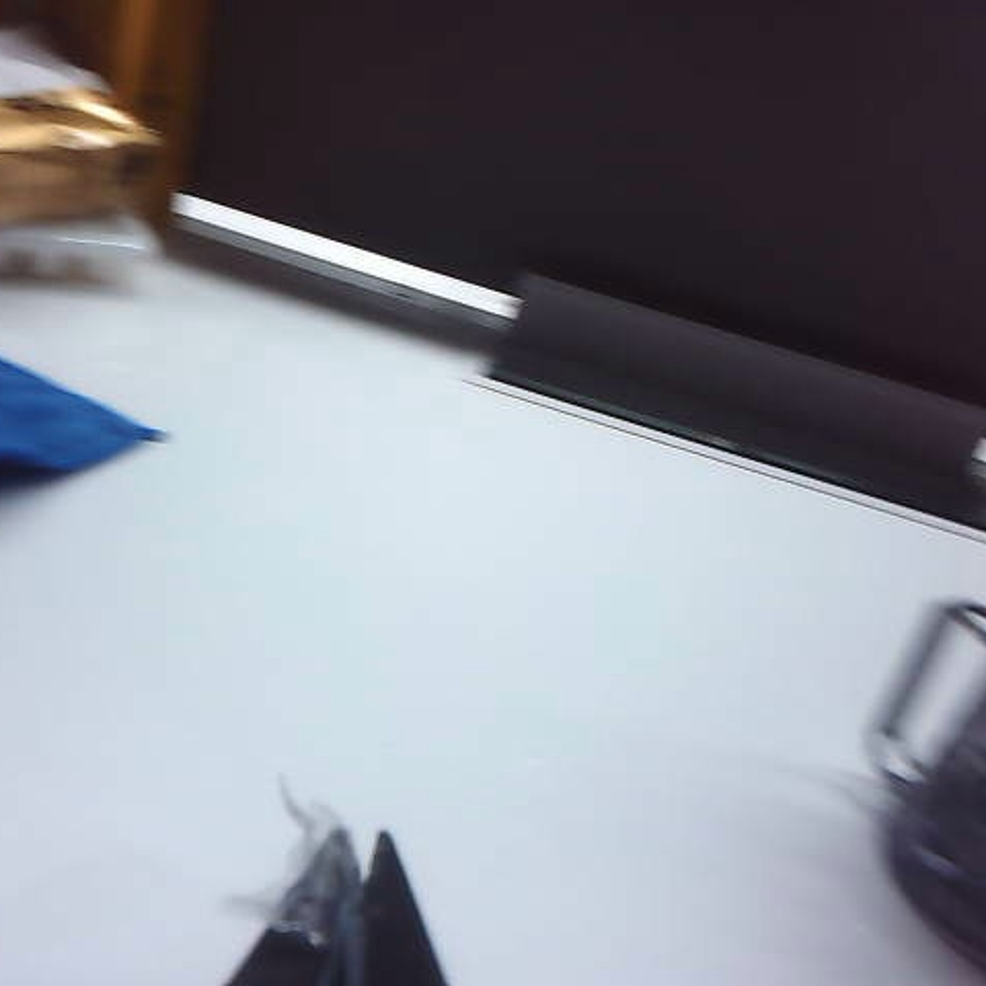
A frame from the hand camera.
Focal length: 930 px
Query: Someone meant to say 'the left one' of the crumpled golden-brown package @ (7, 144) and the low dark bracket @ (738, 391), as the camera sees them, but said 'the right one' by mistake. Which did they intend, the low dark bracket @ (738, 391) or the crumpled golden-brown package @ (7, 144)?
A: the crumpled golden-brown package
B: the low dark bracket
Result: A: the crumpled golden-brown package
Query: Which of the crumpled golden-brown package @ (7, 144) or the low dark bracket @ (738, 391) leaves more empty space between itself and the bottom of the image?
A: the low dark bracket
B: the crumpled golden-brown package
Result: B: the crumpled golden-brown package
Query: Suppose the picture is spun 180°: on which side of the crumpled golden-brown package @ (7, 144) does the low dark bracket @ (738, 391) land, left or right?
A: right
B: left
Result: B: left
